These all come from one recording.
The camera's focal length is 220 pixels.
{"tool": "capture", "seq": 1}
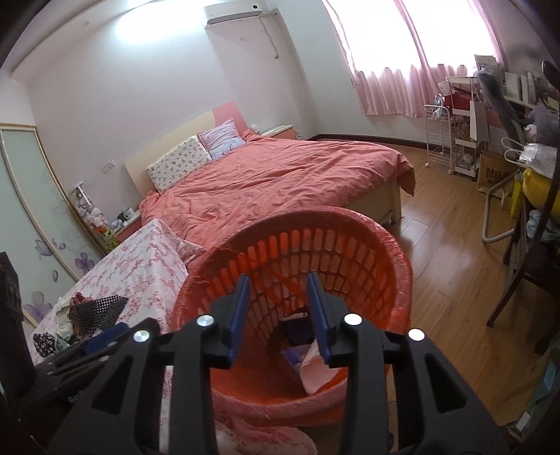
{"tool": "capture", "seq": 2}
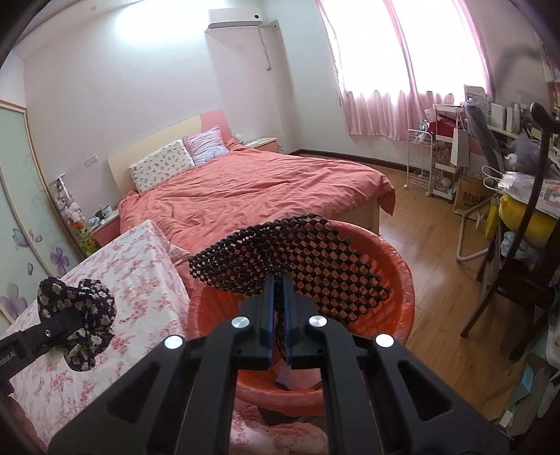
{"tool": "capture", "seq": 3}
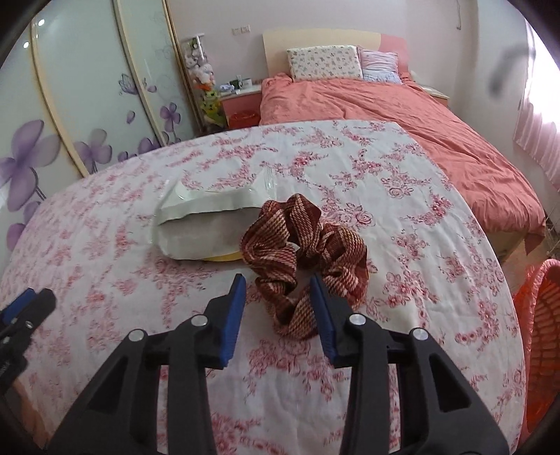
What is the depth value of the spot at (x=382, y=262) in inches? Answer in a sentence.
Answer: Along the camera's viewing axis, the spot at (x=382, y=262) is 6.2 inches out.
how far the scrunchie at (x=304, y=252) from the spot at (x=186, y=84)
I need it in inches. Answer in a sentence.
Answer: The scrunchie at (x=304, y=252) and the spot at (x=186, y=84) are 96.8 inches apart.
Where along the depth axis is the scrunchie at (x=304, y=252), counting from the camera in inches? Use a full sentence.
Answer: The distance between the camera and the scrunchie at (x=304, y=252) comes out to 5.5 inches.
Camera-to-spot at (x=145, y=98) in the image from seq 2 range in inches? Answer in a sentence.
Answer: The range from the camera to the spot at (x=145, y=98) in the image from seq 2 is 69.5 inches.
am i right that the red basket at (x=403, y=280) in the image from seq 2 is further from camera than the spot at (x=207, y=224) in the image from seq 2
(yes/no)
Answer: no
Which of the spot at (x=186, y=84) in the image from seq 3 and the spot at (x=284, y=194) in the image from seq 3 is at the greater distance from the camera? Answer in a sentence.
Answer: Ranking the spot at (x=186, y=84) in the image from seq 3 and the spot at (x=284, y=194) in the image from seq 3 by depth, the farther comes out as the spot at (x=186, y=84) in the image from seq 3.
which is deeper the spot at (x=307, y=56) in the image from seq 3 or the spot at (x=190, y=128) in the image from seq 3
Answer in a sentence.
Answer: Of the spot at (x=307, y=56) in the image from seq 3 and the spot at (x=190, y=128) in the image from seq 3, the one farther from the camera is the spot at (x=190, y=128) in the image from seq 3.
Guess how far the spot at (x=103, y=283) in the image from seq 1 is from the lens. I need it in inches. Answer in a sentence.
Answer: From the lens, the spot at (x=103, y=283) in the image from seq 1 is about 14.4 inches away.
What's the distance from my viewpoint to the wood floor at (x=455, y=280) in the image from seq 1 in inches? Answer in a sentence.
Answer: The estimated depth of the wood floor at (x=455, y=280) in the image from seq 1 from the camera is 29.5 inches.
